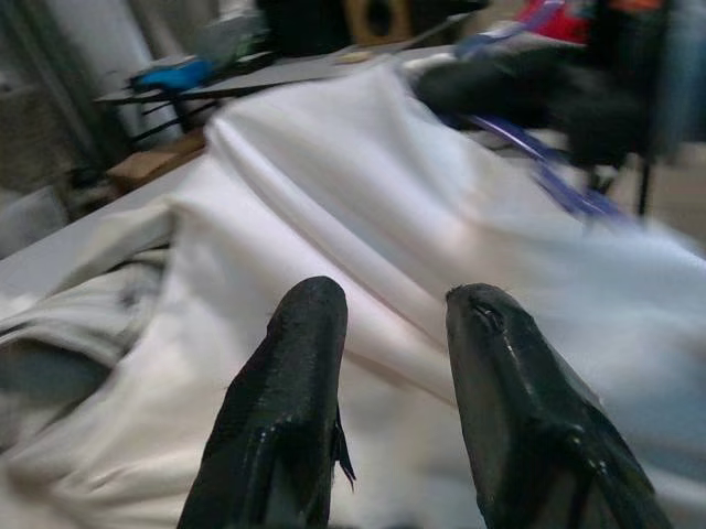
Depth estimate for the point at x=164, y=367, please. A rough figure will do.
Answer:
22 cm
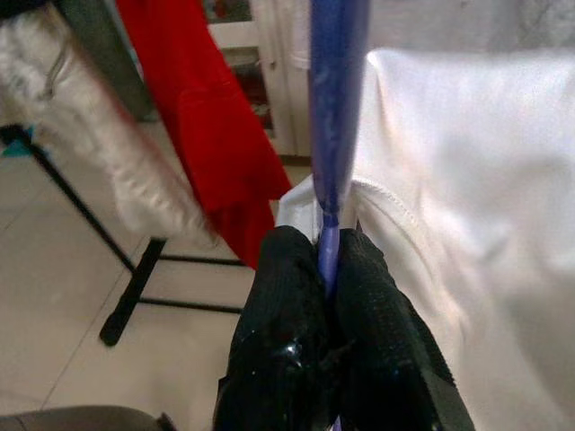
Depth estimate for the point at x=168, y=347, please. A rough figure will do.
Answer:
86 cm
